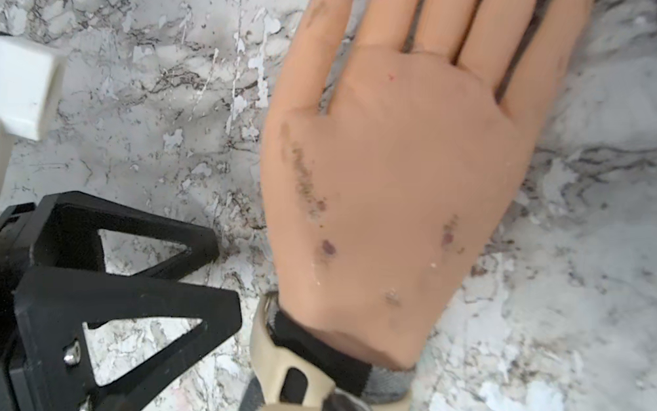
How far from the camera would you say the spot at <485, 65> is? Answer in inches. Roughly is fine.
6
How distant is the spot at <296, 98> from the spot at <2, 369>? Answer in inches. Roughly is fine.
5
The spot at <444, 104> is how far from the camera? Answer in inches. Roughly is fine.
6
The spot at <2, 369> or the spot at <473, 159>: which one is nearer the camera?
spot at <2, 369>
